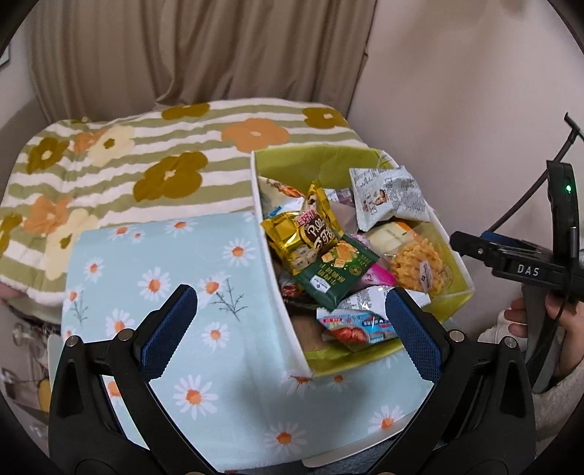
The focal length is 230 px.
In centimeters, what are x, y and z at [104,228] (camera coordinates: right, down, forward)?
(-39.3, 0.9, 35.2)

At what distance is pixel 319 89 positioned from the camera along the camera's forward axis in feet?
4.143

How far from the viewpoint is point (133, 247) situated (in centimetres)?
33.4

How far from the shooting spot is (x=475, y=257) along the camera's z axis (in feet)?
0.472

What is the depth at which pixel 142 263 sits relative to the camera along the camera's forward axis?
12.57 inches

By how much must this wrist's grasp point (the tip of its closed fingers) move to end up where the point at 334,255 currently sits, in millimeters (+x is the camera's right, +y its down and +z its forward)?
(47, 0, 116)

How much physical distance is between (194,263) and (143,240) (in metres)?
0.116

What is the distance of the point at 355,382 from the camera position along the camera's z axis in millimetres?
254

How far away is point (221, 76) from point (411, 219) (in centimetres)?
132.1

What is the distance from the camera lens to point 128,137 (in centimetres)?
79.2

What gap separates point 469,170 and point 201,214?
927mm

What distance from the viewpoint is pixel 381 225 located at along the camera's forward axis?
31.5cm

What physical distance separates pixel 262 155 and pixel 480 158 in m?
0.746

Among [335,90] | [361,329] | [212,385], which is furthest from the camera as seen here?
[335,90]

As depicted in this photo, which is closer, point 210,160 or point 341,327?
point 341,327

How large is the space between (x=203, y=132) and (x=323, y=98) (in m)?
0.832

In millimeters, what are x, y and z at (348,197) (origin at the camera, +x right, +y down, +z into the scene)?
(94, -45, 371)

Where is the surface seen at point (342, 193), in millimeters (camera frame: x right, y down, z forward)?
(86, -53, 380)

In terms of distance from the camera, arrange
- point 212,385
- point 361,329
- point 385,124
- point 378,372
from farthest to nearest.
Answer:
1. point 385,124
2. point 378,372
3. point 212,385
4. point 361,329

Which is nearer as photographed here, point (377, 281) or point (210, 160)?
point (377, 281)

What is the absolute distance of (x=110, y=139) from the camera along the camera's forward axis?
2.488 ft

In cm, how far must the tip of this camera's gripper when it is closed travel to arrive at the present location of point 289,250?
10.4

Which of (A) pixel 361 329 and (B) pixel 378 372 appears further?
(B) pixel 378 372

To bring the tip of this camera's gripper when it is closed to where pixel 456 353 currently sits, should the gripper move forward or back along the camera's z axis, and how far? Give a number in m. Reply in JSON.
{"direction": "back", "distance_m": 0.076}

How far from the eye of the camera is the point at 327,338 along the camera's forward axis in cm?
28.1

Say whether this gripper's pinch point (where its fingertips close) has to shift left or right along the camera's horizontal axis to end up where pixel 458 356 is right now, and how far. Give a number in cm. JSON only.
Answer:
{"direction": "right", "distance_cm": 6.0}

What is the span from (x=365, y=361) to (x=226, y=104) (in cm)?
120.8
